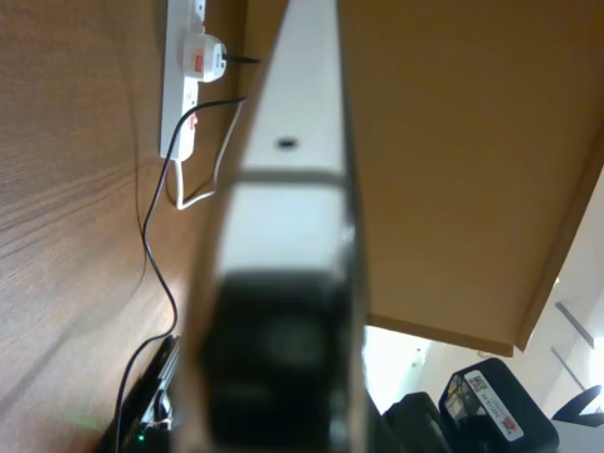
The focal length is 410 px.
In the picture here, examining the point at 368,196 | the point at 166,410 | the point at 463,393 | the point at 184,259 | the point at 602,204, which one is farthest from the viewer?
the point at 602,204

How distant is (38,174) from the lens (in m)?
0.292

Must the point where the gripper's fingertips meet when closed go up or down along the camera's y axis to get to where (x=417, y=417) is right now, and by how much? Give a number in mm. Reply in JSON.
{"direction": "down", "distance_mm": 72}

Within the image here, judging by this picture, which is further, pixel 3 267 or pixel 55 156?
pixel 55 156

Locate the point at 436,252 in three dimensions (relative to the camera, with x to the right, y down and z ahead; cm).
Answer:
(30.9, 5.9, 92.9)

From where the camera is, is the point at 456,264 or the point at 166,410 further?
the point at 456,264

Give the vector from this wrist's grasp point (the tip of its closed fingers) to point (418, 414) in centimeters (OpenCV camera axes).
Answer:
(6.2, 7.1, 13.0)

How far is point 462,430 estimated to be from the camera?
19.6 centimetres

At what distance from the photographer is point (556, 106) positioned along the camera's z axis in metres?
0.778

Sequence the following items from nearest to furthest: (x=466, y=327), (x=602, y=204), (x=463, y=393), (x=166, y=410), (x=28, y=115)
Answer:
(x=463, y=393) → (x=28, y=115) → (x=166, y=410) → (x=466, y=327) → (x=602, y=204)

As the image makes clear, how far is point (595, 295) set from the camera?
234.3 cm

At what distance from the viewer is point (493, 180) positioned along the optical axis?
84.8cm

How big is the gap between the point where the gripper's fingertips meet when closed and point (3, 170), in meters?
0.260

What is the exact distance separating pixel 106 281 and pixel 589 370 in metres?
2.777

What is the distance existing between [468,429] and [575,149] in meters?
0.818

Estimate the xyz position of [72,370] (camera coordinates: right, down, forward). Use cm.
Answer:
(-21.6, 13.6, 39.0)

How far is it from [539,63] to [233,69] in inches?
22.91

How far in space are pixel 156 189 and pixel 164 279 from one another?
0.519 ft

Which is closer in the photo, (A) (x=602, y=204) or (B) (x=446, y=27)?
(B) (x=446, y=27)

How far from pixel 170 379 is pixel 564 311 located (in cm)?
255.3

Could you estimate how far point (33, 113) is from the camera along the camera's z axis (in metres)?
0.277

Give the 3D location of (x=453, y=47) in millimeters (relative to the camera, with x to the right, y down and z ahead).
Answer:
(290, -343, 767)

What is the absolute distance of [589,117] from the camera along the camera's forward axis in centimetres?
77.8

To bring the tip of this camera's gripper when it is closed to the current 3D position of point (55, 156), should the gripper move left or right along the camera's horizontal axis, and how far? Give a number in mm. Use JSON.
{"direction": "left", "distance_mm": 185}

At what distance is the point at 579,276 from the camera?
2.326 meters

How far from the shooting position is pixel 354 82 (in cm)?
82.1

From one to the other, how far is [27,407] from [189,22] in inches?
15.72
